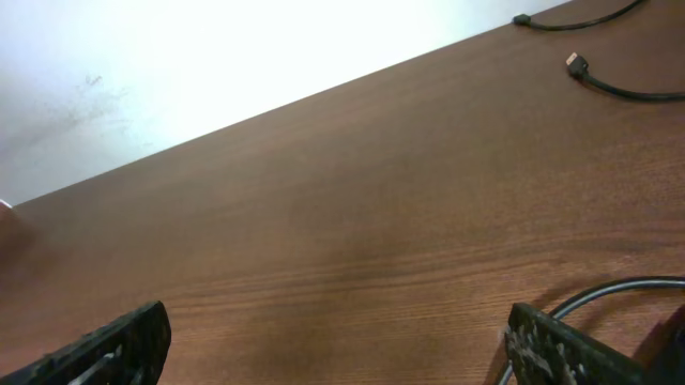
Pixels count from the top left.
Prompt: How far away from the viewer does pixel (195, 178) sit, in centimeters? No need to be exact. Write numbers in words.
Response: fifty-seven centimetres

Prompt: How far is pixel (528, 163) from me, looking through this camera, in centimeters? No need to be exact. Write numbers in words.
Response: thirty centimetres

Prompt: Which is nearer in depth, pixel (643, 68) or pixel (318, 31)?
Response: pixel (643, 68)

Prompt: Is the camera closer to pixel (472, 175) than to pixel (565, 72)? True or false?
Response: true

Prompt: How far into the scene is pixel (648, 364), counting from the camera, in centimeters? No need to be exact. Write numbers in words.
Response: seventeen centimetres

